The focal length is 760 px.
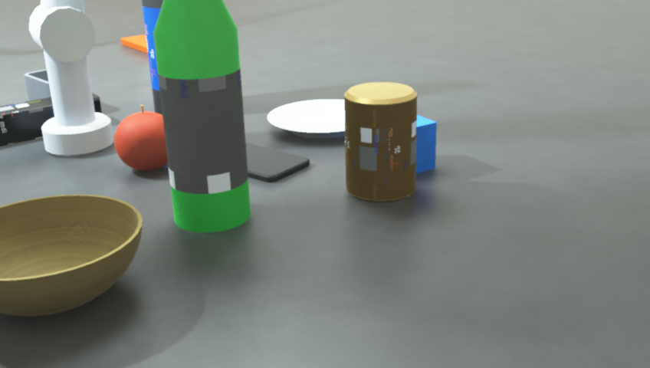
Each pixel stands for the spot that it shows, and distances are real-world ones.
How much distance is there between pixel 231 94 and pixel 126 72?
2.368ft

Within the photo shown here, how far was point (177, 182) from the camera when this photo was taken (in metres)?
0.720

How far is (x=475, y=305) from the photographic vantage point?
1.942 feet

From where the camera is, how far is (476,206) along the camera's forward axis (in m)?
0.767

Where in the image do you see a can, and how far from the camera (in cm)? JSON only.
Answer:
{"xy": [380, 141], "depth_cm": 75.3}

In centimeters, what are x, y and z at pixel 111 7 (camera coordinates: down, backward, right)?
(-48.1, -207.3, -58.1)

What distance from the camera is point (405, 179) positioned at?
2.549 feet

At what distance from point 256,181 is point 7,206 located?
0.274 meters

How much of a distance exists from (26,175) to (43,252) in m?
0.250

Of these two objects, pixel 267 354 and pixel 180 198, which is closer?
pixel 267 354

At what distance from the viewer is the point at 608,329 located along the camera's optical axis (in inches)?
21.89

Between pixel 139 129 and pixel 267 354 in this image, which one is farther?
pixel 139 129

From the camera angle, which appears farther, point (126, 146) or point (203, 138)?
point (126, 146)

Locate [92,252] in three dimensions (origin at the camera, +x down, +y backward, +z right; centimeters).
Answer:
(6.0, -66.9, -20.5)

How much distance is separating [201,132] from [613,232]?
390 mm

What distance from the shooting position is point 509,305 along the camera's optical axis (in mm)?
590

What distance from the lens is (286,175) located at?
2.804 ft

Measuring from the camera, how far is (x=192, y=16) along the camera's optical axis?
660 millimetres
